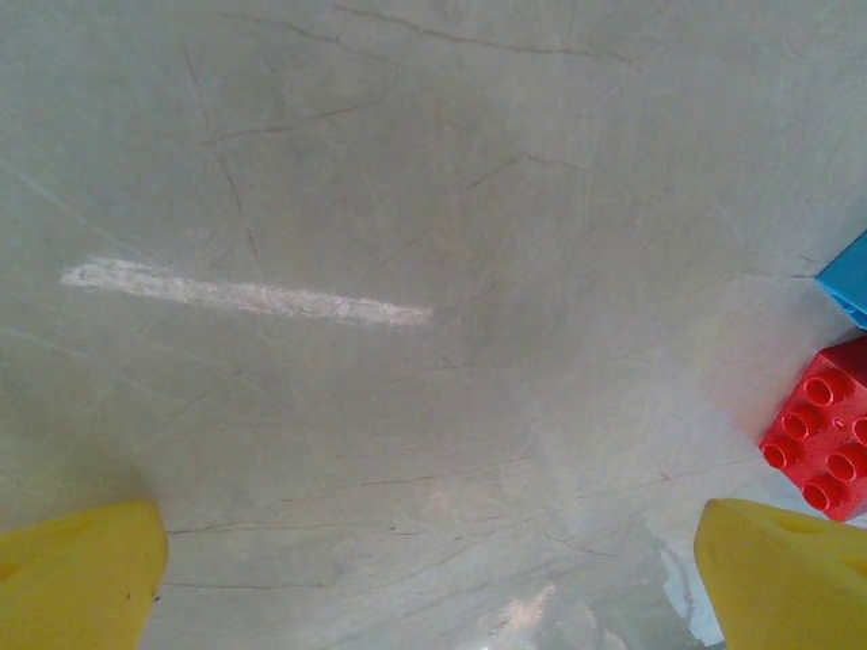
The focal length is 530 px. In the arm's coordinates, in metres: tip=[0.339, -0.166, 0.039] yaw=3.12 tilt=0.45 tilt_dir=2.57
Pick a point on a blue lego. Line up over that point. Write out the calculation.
Blue lego: pixel (844, 276)
Spot straight below the gripper: (388, 437)
Error right in the picture ≈ 0.112 m
Error up in the picture ≈ 0.015 m
Picture right, in the arm's axes = (cos(yaw), sin(yaw)) = (cos(3.12), sin(3.12)) = (-1.000, 0.022)
Picture up, in the arm's axes = (-sin(yaw), cos(yaw)) = (-0.022, -1.000)
Move = error right × picture right + error up × picture up = 0.112 × (-1.000, 0.022) + 0.015 × (-0.022, -1.000) = (-0.112, -0.013) m
New position = tip + move = (0.339, -0.166) + (-0.112, -0.013) = (0.227, -0.179) m
Length of the move = √((-0.112)² + (-0.013)²) = 0.113 m
Already lined up (within 0.02 m)? 0.113 ≥ 0.02, so no
